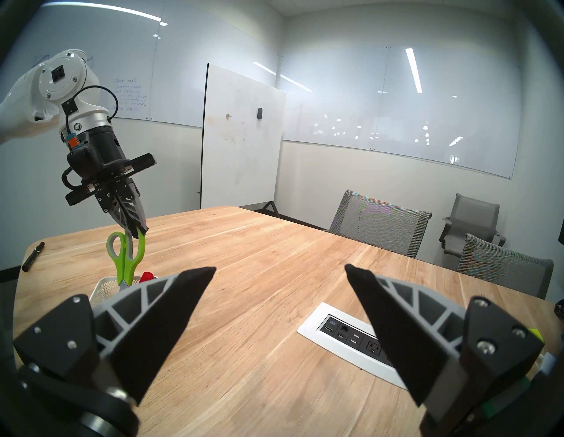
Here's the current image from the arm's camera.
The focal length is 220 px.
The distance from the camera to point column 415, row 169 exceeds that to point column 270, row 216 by 1.05 meters.
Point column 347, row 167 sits 2.59 meters from the camera.
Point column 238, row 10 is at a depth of 2.11 meters.
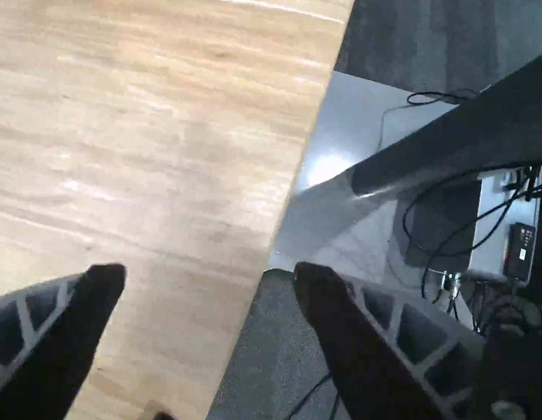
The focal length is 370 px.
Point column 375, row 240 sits 0.94 meters from the camera.
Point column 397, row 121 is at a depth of 0.98 meters.
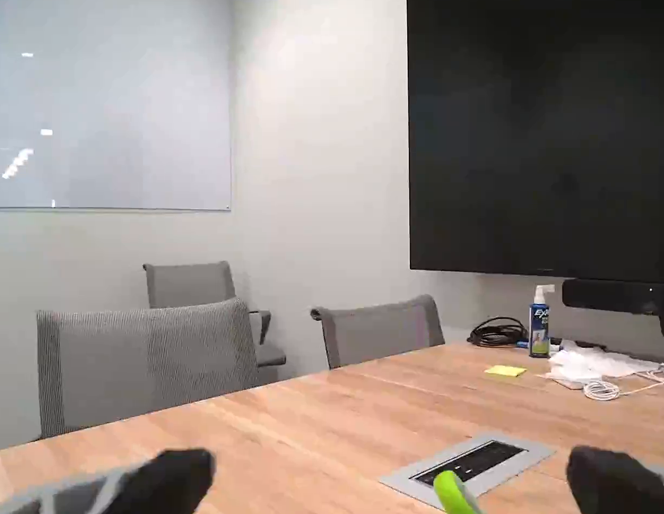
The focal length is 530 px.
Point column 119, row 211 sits 2.58 meters from the camera.
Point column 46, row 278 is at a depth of 2.38 meters.
